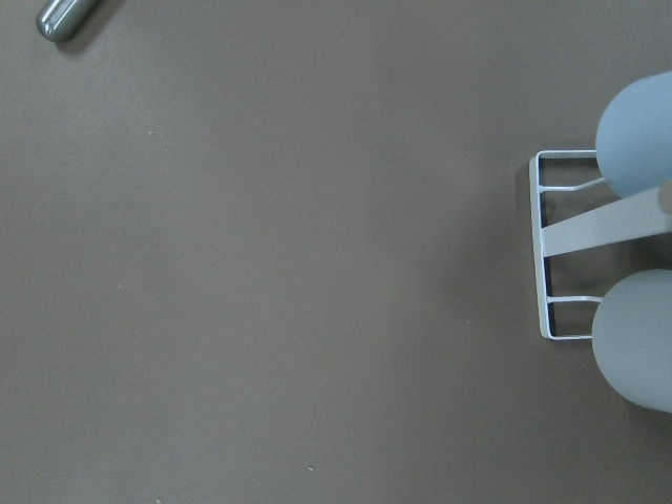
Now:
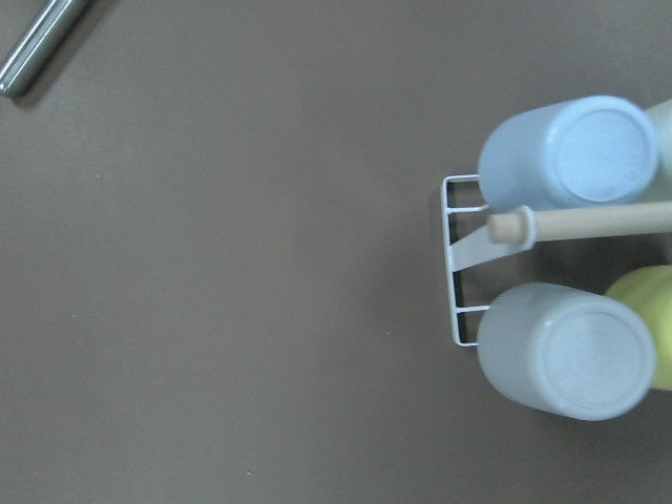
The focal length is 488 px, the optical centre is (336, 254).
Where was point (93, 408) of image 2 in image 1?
[218, 404]
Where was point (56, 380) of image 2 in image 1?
[175, 363]
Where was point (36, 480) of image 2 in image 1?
[134, 484]
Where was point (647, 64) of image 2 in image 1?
out of view
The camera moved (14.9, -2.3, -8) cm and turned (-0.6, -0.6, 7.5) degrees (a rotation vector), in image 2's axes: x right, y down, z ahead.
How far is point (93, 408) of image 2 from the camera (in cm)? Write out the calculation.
Same point in image 1: (218, 404)
Lens distortion: small
With the camera's turn undone = (218, 404) rotated by (0.6, 0.6, -7.5) degrees = (244, 412)
Parallax in x = 244 - 93 = 151 px
Pixels from centre = 244 - 336 = -92 px
Depth = (focal length × move right - pixels from centre × move ahead) / parallax = (488 × 14.9 - (-92) × (-8)) / 151 = (7271.2 - 736) / 151 = 6535.2 / 151 = 43.3 cm
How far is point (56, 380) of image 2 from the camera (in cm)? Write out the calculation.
Same point in image 1: (175, 363)
Lens distortion: small
With the camera's turn undone = (175, 363) rotated by (0.6, 0.6, -7.5) degrees = (196, 377)
Parallax in x = 196 - 56 = 140 px
Pixels from centre = 196 - 336 = -140 px
Depth = (focal length × move right - pixels from centre × move ahead) / parallax = (488 × 14.9 - (-140) × (-8)) / 140 = (7271.2 - 1120) / 140 = 6151.2 / 140 = 43.9 cm
